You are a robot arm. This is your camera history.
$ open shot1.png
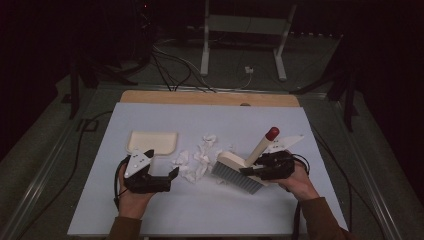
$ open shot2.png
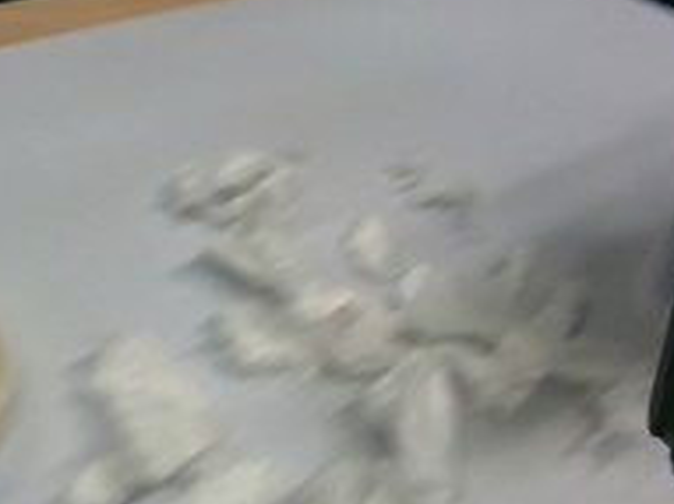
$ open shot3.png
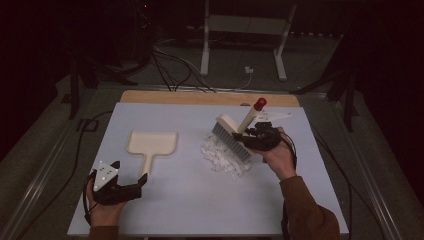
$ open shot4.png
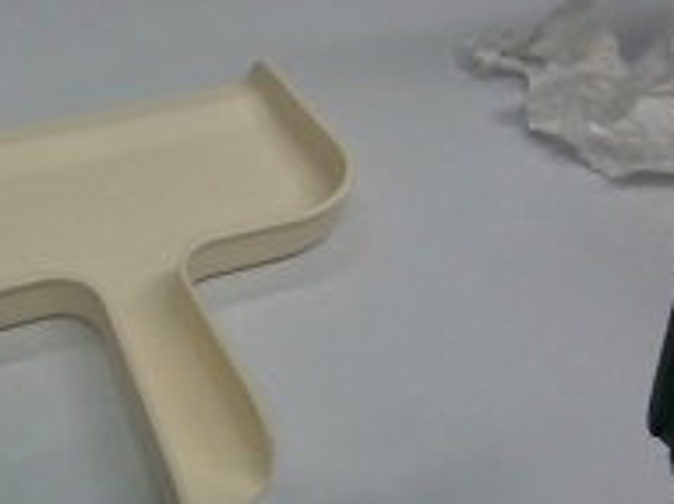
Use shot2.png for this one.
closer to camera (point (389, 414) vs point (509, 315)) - point (389, 414)
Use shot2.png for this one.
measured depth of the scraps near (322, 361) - 0.274 m
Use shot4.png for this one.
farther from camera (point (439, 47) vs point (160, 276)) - point (439, 47)
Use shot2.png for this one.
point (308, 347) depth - 0.278 m
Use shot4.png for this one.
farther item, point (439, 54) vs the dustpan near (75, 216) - point (439, 54)
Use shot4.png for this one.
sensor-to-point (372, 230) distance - 0.269 m
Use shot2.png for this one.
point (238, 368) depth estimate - 0.264 m
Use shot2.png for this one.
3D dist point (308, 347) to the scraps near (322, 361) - 0.008 m
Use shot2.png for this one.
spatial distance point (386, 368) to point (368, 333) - 0.017 m
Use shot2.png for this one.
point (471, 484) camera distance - 0.248 m
